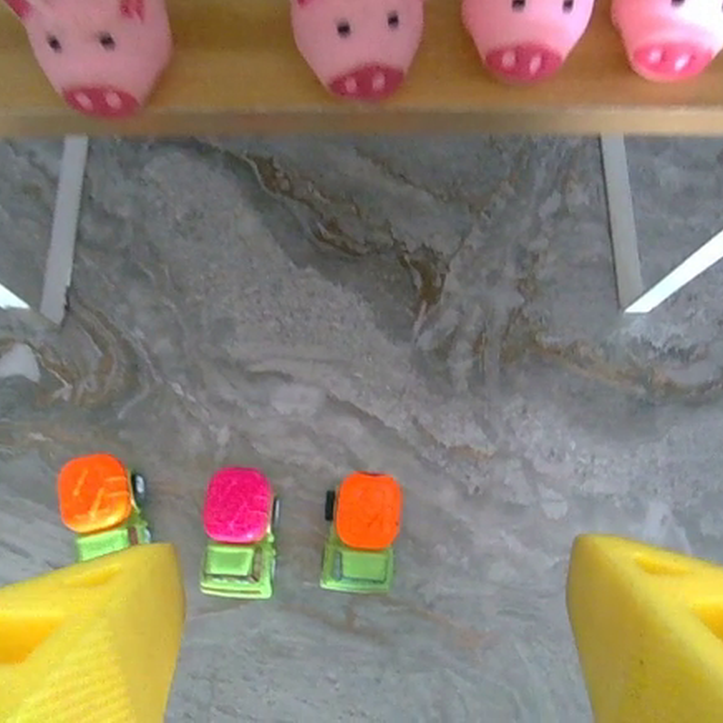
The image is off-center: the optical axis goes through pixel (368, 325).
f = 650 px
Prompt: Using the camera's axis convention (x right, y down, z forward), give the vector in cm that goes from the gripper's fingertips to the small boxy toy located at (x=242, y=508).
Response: (-5.1, 3.7, 16.1)

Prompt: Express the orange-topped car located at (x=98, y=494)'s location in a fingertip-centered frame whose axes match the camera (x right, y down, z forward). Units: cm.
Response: (-10.7, 3.1, 16.0)

